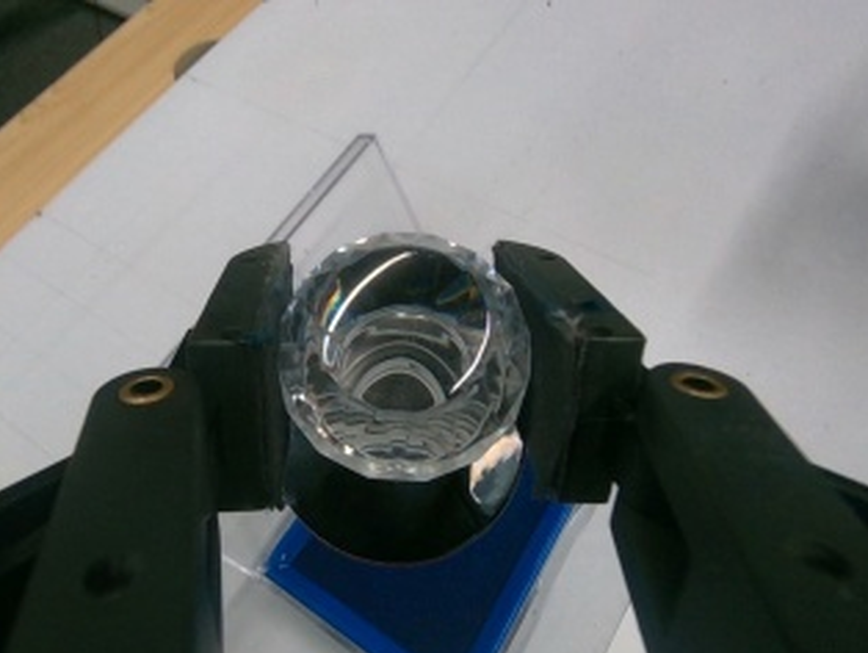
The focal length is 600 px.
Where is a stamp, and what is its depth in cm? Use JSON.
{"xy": [404, 355], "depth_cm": 9.7}
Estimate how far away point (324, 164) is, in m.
0.316
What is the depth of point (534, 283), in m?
0.095
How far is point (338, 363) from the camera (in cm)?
9.6
